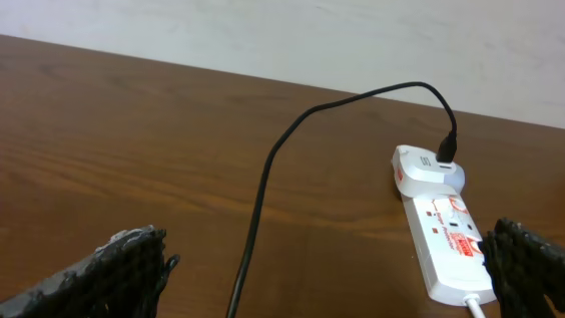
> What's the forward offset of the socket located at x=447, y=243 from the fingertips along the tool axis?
Something like 0.157 meters.
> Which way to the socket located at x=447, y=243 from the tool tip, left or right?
Right for the socket located at x=447, y=243.
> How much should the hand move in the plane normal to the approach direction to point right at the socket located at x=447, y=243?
The gripper should go 0.117 meters right and 0.141 meters down.
